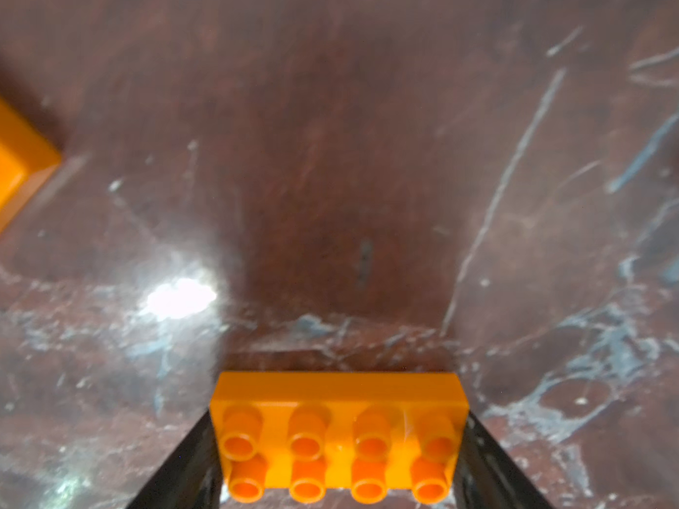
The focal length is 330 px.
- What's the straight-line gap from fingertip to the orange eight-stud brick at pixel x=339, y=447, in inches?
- 0.4 in in a straight line.
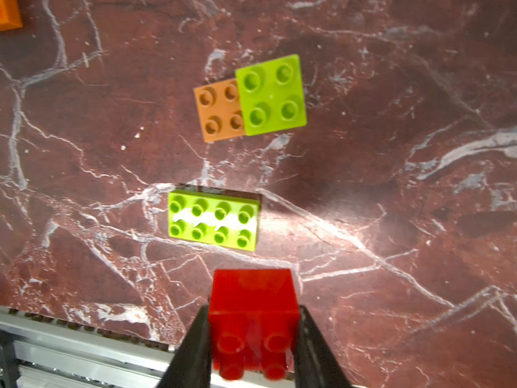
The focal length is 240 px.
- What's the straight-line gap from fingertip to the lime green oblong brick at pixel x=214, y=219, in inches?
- 3.0 in in a straight line.
